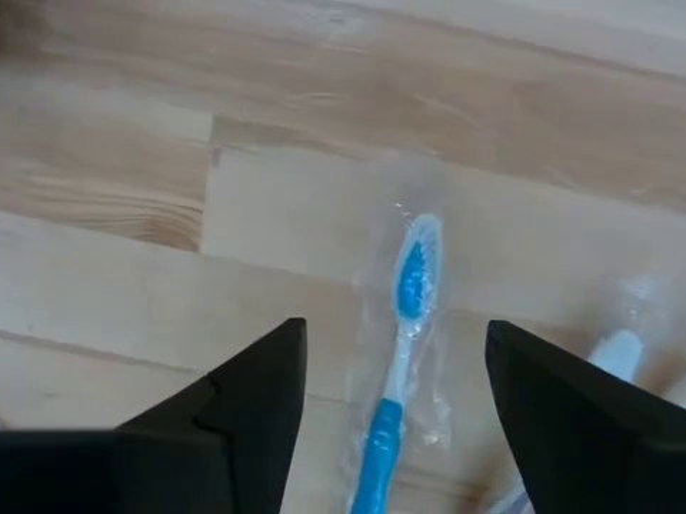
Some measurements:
**Question:** How far is pixel (618, 353) from me, looking through this camera? Reply in plain English.
**Answer:** The z-distance from the camera to pixel (618, 353) is 14.6 cm.

**Question:** Can you tell how far pixel (102, 23) is from the camera? Reply in plain English.
**Answer:** The picture puts pixel (102, 23) at a depth of 13.0 cm.

**Question:** depth from camera for pixel (285, 297)
Reply in plain English.
**Answer:** Pixel (285, 297) lies at roughly 15.2 cm from the camera.

**Question:** What distance separates pixel (375, 344) from the camera? Reply in plain English.
**Answer:** The scene depth at pixel (375, 344) is 15.4 cm.

**Question:** Find the distance between pixel (76, 39) and the camera. Reply in plain English.
**Answer:** From where the picture was taken, pixel (76, 39) is about 13.2 cm away.

**Question:** Checking: how far is pixel (133, 173) from my camera right now? Reply in plain English.
**Answer:** As far as I can tell, pixel (133, 173) is 14.3 cm from the camera.

**Question:** Tell me the distance from the viewpoint to pixel (668, 70). Reply in plain English.
**Answer:** The range from the camera to pixel (668, 70) is 12.2 cm.

